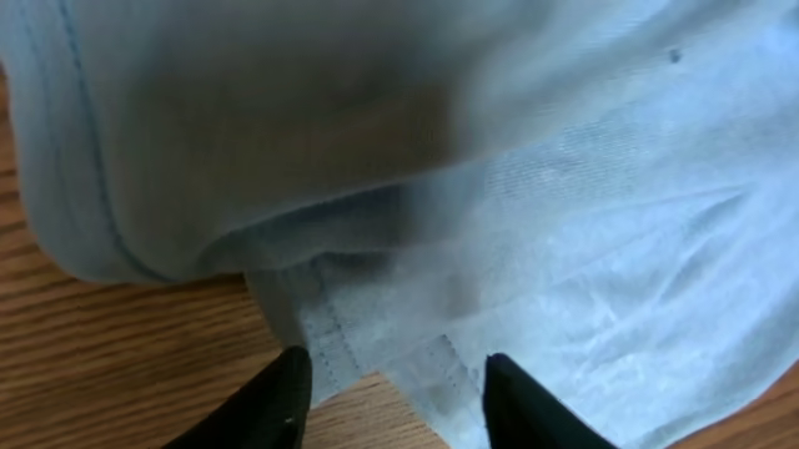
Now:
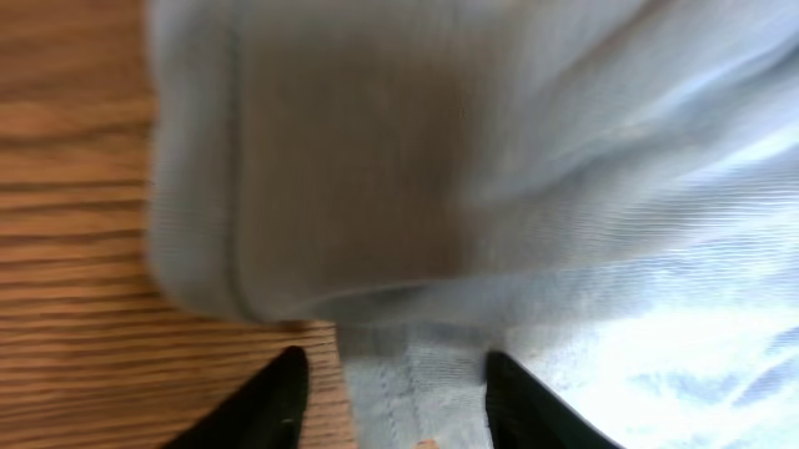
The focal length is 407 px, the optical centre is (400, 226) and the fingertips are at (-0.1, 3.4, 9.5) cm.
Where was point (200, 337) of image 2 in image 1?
[133, 316]
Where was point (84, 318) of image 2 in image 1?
[10, 315]
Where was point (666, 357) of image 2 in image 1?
[587, 258]
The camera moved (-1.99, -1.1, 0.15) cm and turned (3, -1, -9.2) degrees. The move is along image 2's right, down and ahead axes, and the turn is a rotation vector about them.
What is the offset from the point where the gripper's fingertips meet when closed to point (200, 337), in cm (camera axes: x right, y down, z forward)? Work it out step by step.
In image 1: (133, 316)
Lens distortion: small
Without the rotation = (133, 316) rotated by (-3, 1, 9.2) degrees = (128, 294)
Shift in x = 128 - 200 = -72 px
Pixels from centre = 128 - 400 = -272 px
Depth = (focal length * move right - pixels from centre * move ahead) / shift = (407 * (-1.99) - (-272) * 0.15) / (-72) = (-809.93 - (-40.8)) / (-72) = -769.13 / (-72) = 10.7 cm
Right of the camera = (x - centre x) * depth / focal length = (200 - 400) * 10.7 / 407 = -5.3 cm
Down from the camera = (y - centre y) * depth / focal length = (337 - 226) * 10.7 / 407 = 2.9 cm
From the fingertips = (right, down, depth) - fingertips = (-5.3, 2.9, 10.7) - (-0.1, 3.4, 9.5) = (-5.2, -0.5, 1.2) cm
Between the fingers? no
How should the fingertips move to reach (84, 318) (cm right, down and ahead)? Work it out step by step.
In image 1: (10, 315)
Lens distortion: small
Without the rotation = (10, 315) rotated by (-3, 1, 9.2) degrees = (9, 273)
Shift in x = 9 - 84 = -75 px
Pixels from centre = 9 - 400 = -391 px
Depth = (focal length * move right - pixels from centre * move ahead) / shift = (407 * (-1.99) - (-391) * 0.15) / (-75) = (-809.93 - (-58.65)) / (-75) = -751.28 / (-75) = 10.0 cm
Right of the camera = (x - centre x) * depth / focal length = (84 - 400) * 10.0 / 407 = -7.8 cm
Down from the camera = (y - centre y) * depth / focal length = (318 - 226) * 10.0 / 407 = 2.3 cm
From the fingertips = (right, down, depth) - fingertips = (-7.8, 2.3, 10.0) - (-0.1, 3.4, 9.5) = (-7.7, -1.1, 0.5) cm
Between the fingers? no
